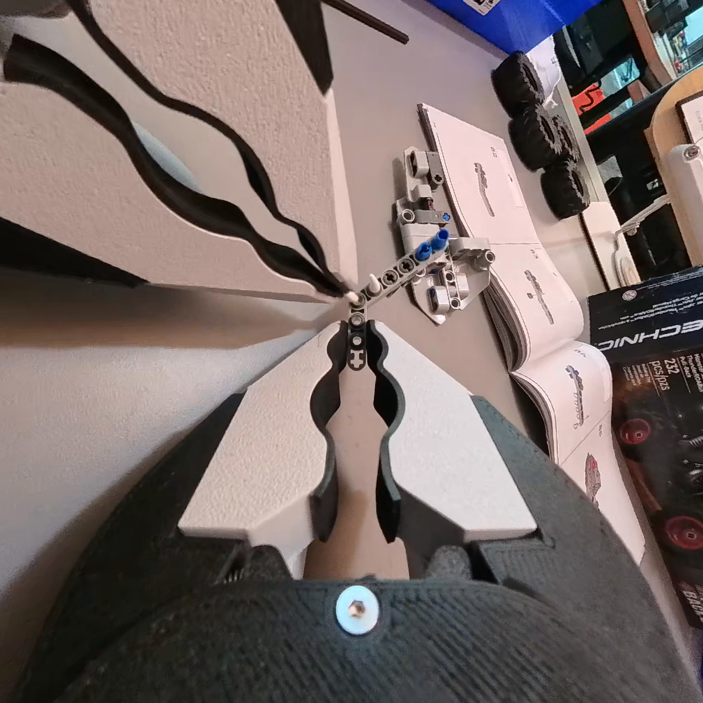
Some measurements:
Tell me the distance from the camera to the short black beam at x=357, y=348. (Unit: centimeters) Use a full sentence.
Answer:
The short black beam at x=357, y=348 lies at roughly 14.4 cm from the camera.
Is it more than 7.2 cm from the camera to the light grey beam at x=393, y=278? Reply YES or NO.
Answer:
YES.
What is the distance between the camera and point x=694, y=592? (Unit: centimeters) Use a full sentence.
Answer:
The estimated depth of point x=694, y=592 from the camera is 32.1 cm.
How far apart, point to point, are the light grey beam at x=393, y=278 and the short black beam at x=357, y=348? (Unit: centimeters) Use a full sentence.
Answer:
The actual distance between the light grey beam at x=393, y=278 and the short black beam at x=357, y=348 is close to 3.3 cm.
